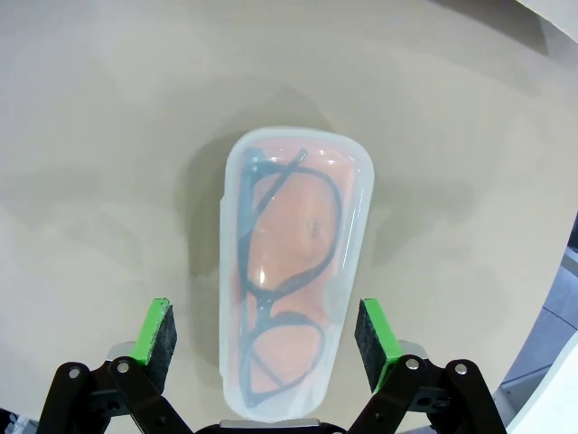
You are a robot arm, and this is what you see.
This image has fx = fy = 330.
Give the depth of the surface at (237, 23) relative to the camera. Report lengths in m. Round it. around 0.12 m
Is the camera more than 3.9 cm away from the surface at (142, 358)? yep
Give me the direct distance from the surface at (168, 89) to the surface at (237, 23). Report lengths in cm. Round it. around 4 cm
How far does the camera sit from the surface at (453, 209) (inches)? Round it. around 7 in
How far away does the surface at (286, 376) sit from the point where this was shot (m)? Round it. around 0.18 m
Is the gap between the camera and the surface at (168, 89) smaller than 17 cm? yep
